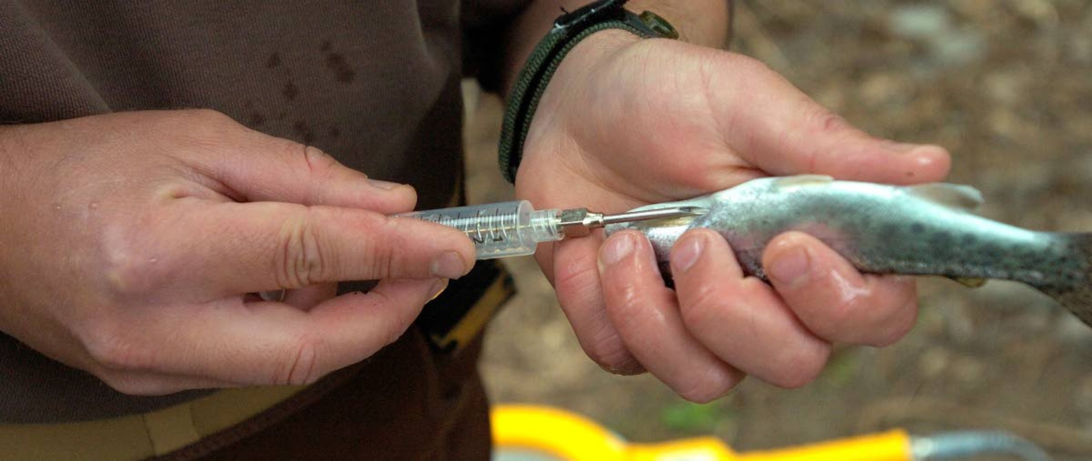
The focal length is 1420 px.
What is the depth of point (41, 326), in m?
0.34
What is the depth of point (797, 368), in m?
0.36
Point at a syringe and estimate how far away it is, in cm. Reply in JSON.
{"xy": [532, 224], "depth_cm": 38.0}
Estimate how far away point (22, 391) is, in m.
0.36
